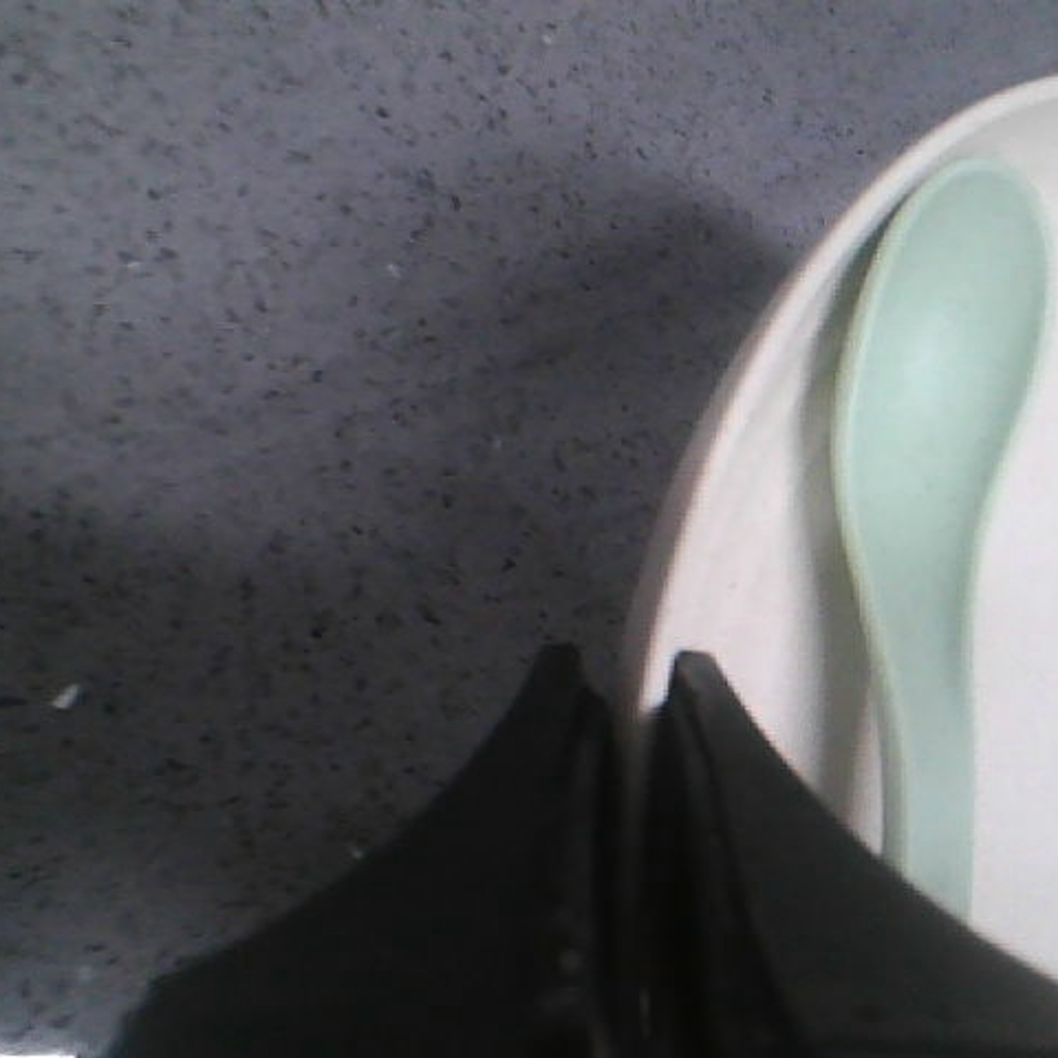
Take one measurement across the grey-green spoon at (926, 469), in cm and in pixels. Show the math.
True span: about 9.8 cm
Opposite edges: (885, 792), (966, 162)
Apparent span = sqrt((966 - 885)^2 + (792 - 162)^2) = 635 px
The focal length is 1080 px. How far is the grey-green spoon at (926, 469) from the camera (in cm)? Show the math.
Depth = focal length * true span / apparent span = 1080 * 9.8 / 635 = 16.7 cm
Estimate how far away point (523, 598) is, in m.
0.243
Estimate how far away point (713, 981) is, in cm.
7.4
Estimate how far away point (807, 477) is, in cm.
16.5
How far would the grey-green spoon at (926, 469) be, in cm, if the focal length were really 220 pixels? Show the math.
Depth = focal length * true span / apparent span = 220 * 9.8 / 635 = 3.4 cm
